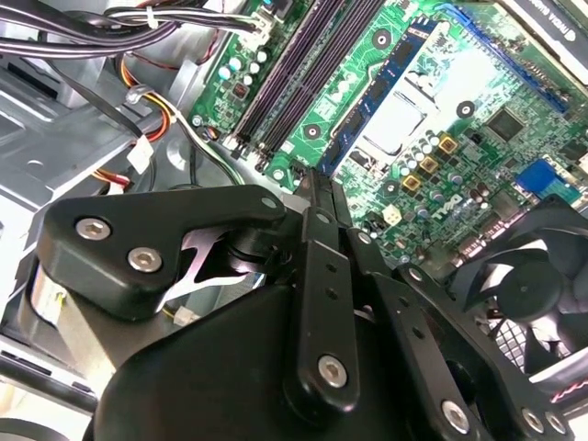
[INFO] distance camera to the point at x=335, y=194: 16cm
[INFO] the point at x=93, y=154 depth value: 18cm
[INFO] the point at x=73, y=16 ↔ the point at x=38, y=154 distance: 7cm
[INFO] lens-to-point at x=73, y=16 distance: 18cm
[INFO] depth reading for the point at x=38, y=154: 17cm
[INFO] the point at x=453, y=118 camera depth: 25cm
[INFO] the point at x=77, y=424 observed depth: 38cm
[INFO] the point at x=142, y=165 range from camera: 21cm
